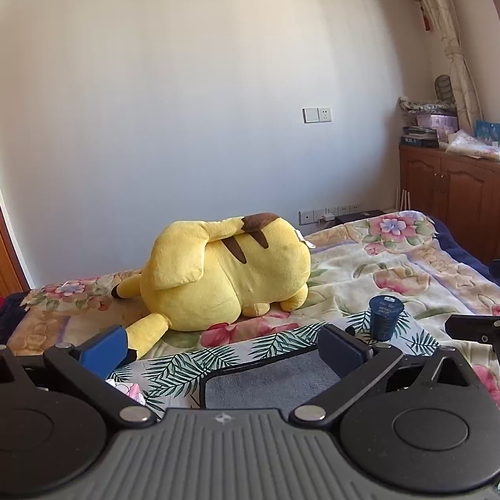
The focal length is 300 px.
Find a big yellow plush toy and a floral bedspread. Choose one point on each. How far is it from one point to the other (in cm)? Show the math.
Big yellow plush toy: pixel (226, 277), depth ≈ 61.8 cm
Floral bedspread: pixel (401, 261), depth ≈ 74.4 cm
Offset in the image plane ≈ 50.4 cm
Depth offset = 74.4 - 61.8 = 12.6 cm
Straight-line distance = √(offset in the image plane² + depth offset²) = √(50.4² + 12.6²) = 52.0 cm
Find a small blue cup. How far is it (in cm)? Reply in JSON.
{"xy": [386, 317], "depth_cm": 45.5}
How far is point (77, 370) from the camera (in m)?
0.077
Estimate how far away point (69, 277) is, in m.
1.669
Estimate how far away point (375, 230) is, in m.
0.904
